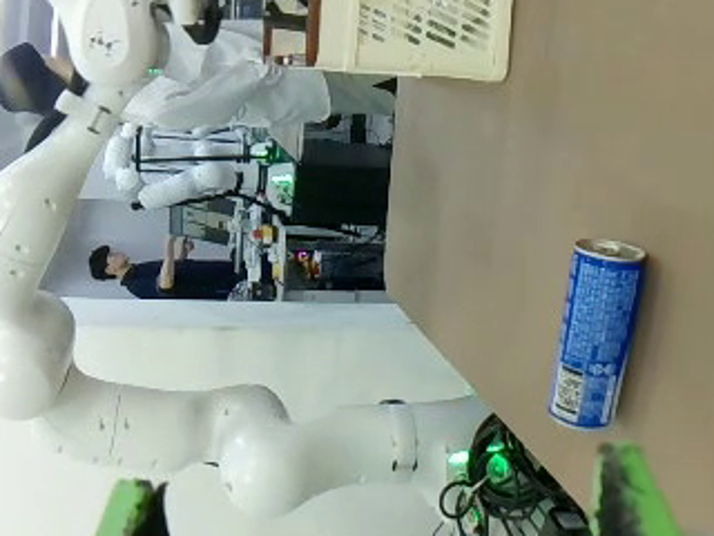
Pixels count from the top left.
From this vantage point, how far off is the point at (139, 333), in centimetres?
196.7 cm

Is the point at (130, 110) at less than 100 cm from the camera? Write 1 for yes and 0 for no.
0

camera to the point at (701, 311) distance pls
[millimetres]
484 mm

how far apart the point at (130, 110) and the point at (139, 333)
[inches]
21.8 in

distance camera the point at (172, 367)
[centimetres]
200.3 cm

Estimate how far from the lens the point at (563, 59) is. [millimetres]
669 mm

